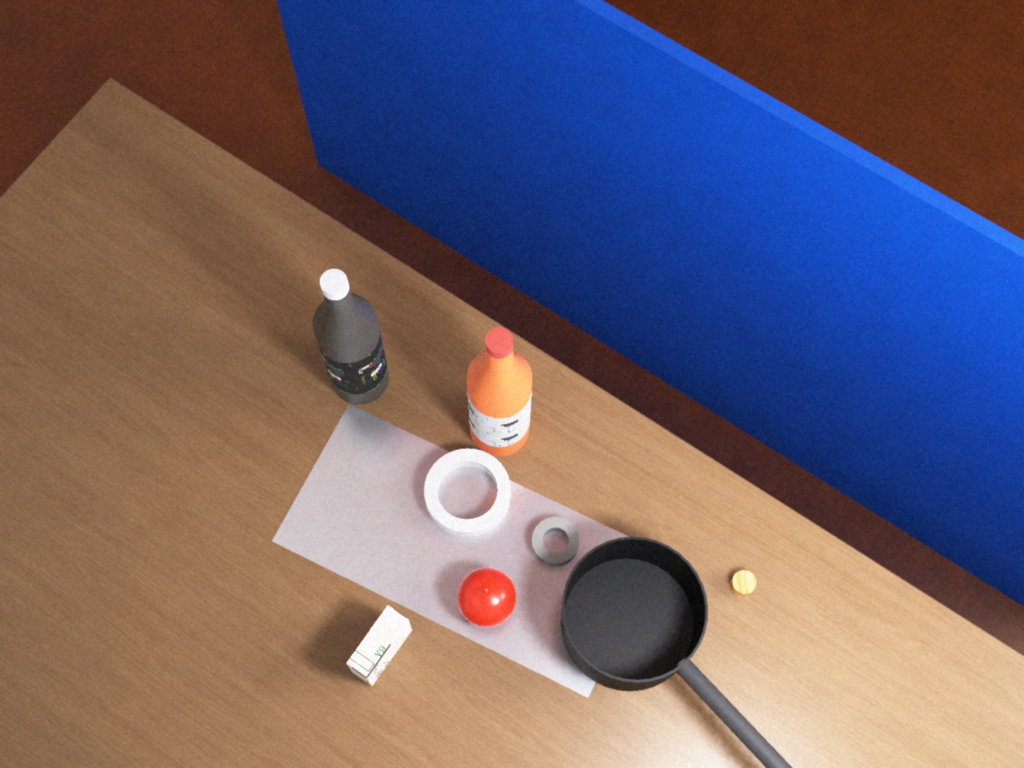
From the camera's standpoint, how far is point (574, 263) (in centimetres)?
240.2

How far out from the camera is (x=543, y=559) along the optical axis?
168.4 cm

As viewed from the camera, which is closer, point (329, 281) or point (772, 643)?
point (329, 281)

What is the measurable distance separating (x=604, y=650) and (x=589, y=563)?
4.24 inches

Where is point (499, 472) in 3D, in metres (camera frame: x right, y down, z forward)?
(-0.016, 0.111, 1.717)

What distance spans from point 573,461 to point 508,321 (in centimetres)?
92.8

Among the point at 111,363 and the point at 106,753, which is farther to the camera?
the point at 111,363

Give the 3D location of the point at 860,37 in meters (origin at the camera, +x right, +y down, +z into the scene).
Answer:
(0.731, -0.727, 2.874)

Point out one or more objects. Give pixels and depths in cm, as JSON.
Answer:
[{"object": "bottle", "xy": [499, 396], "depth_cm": 156.1}]

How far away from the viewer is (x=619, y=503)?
5.675ft

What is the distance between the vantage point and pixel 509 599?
64.22 inches

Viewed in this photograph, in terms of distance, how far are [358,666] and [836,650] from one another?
57.8cm

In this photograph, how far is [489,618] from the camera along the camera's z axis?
162.5 centimetres

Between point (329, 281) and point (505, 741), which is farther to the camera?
point (505, 741)

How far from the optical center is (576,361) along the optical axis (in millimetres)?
2618

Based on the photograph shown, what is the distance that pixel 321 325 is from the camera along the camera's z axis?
1.584m

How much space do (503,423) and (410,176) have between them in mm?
1008

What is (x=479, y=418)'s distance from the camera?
1.635 m
